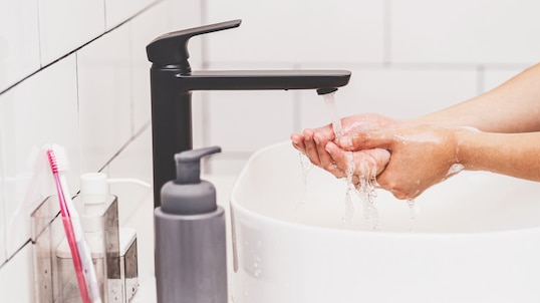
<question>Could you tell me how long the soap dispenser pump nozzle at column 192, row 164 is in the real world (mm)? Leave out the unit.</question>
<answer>54</answer>
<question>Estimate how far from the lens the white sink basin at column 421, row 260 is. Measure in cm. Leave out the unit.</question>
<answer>159.7</answer>
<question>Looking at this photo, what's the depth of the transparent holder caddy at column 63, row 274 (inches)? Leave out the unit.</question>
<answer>63.3</answer>
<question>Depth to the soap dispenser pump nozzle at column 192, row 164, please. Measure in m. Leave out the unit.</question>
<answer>1.537</answer>
